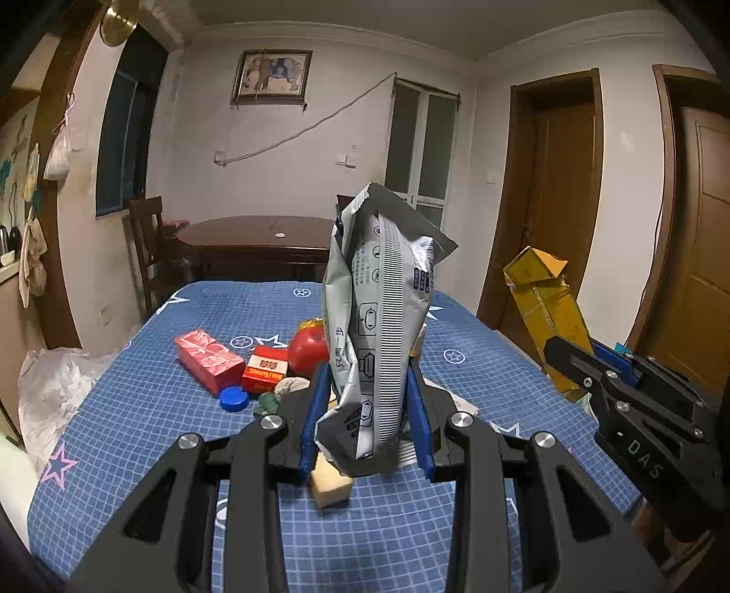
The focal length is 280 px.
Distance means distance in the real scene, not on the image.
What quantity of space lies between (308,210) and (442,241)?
2236mm

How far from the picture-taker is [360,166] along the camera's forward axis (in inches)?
84.91

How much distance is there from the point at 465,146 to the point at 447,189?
486 millimetres

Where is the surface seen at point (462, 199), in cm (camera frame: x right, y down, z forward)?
(92.9, -100.9, 249.2)

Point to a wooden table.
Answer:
(256, 233)

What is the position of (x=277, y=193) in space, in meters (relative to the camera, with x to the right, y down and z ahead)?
(-0.720, -0.886, 2.068)

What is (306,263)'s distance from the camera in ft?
3.88

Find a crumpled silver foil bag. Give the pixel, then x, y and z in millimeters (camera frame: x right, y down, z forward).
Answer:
(379, 297), at (5, -2, 113)

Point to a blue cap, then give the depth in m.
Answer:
[234,399], 0.311 m

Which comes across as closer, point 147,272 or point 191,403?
point 191,403

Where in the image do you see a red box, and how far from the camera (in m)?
[208, 361], 0.337 m

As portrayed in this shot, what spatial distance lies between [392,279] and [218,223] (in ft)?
5.87

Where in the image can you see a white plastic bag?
(50, 388)

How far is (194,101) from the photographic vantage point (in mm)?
1527

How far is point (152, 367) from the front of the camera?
0.34 meters

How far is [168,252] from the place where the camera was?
164.4 centimetres

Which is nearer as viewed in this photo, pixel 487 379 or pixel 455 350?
pixel 487 379

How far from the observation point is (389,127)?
6.802ft

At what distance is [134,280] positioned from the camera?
1453 mm

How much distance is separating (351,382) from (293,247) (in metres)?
1.12

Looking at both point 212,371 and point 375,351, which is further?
point 212,371

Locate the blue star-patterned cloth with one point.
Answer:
[137,434]

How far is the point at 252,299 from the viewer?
0.63 meters
